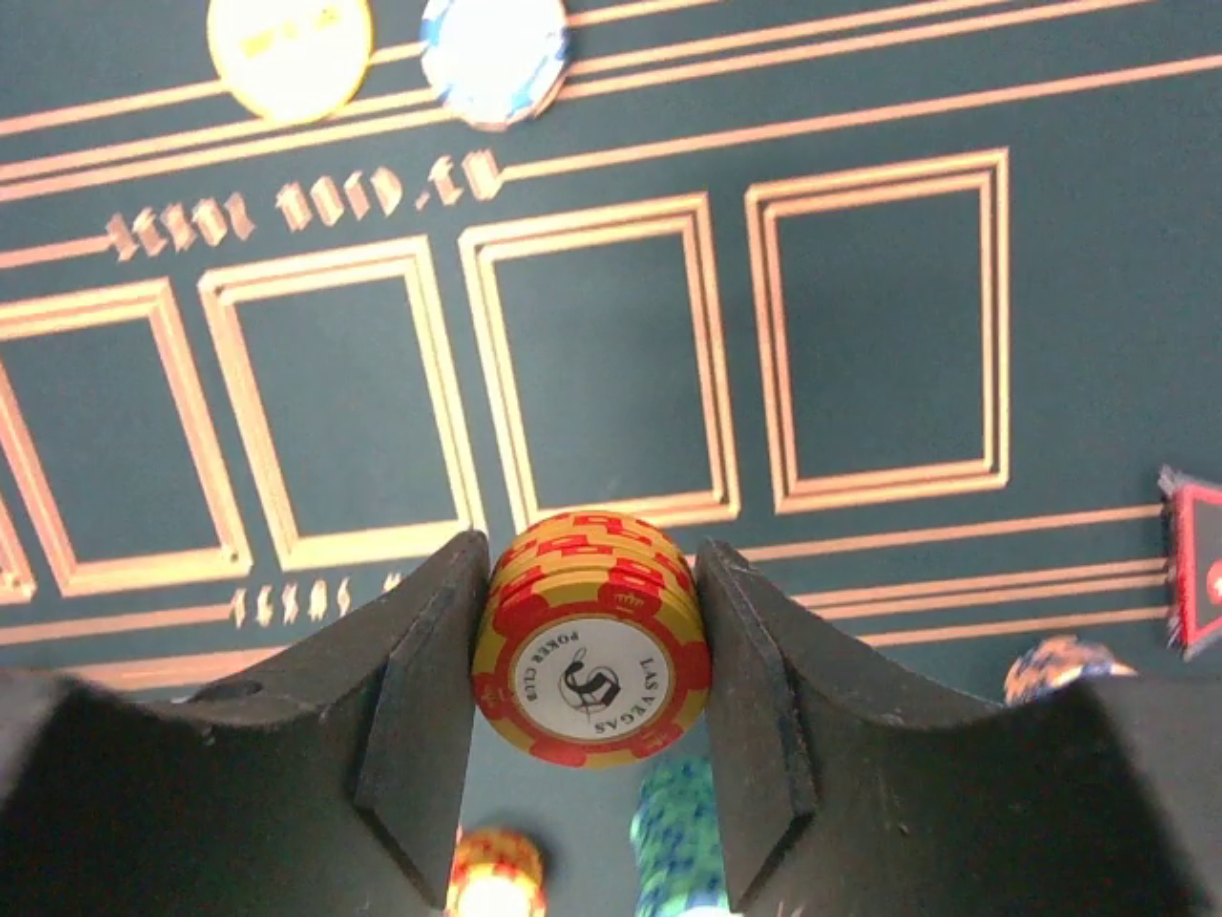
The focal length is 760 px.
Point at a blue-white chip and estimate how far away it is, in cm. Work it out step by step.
Location: (493, 58)
Edge pixels: (422, 64), (564, 64)
Apparent size = 564 - 422 = 142 px
True size ~ 4.0 cm
Distance from the camera = focal length * true size / apparent size = 760 * 4.0 / 142 = 21.4 cm
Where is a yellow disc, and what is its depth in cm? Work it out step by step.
Location: (291, 58)
Edge pixels: (214, 62), (367, 62)
Apparent size = 367 - 214 = 153 px
True size ~ 4.8 cm
Distance from the camera = focal length * true size / apparent size = 760 * 4.8 / 153 = 23.8 cm
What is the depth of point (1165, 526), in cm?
25.7
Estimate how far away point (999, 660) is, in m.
0.276
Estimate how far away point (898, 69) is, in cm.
22.1
